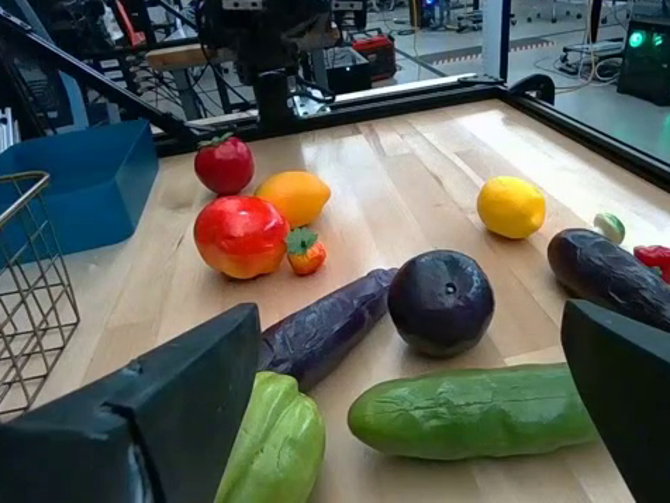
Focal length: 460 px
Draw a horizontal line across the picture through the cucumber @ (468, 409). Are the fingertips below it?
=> no
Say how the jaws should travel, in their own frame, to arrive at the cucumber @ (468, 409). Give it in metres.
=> 0.041 m right, then 0.094 m down, then 0.084 m forward
